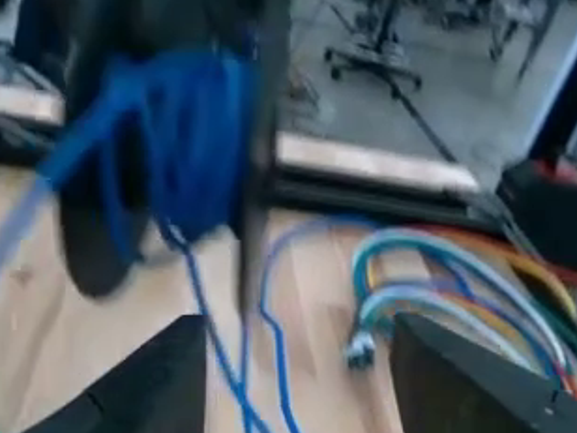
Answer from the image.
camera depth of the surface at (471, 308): 51.3 centimeters
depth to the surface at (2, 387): 32.9 centimeters
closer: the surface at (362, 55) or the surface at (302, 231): The surface at (302, 231)
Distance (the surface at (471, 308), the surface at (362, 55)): 355.3 centimeters
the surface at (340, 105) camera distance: 333.3 centimeters
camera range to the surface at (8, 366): 34.3 centimeters
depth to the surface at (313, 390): 39.4 centimeters
